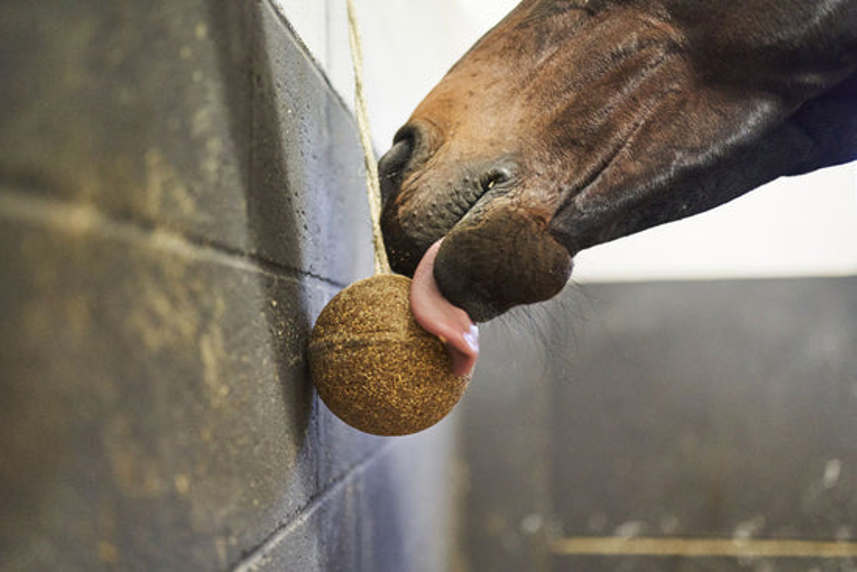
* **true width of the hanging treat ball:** 9.8 centimetres.
